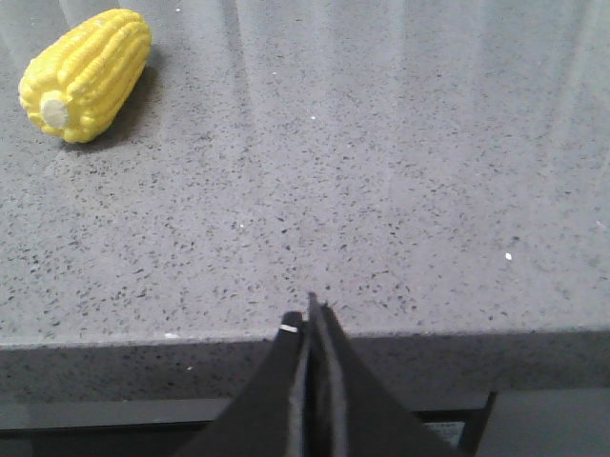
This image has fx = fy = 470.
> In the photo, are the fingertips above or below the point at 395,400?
In the photo, the fingertips are above the point at 395,400.
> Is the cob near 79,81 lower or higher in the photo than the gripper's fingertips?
The cob near 79,81 is higher in the photo.
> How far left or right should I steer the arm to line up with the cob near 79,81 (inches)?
The side-to-side move that centers the gripper on the cob near 79,81 is 4.8 inches to the left.
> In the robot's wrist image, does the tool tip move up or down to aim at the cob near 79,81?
As shown by the wrist cam, the gripper reaches the cob near 79,81 in aim by moving up.
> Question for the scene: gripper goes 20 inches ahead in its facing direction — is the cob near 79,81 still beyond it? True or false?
false
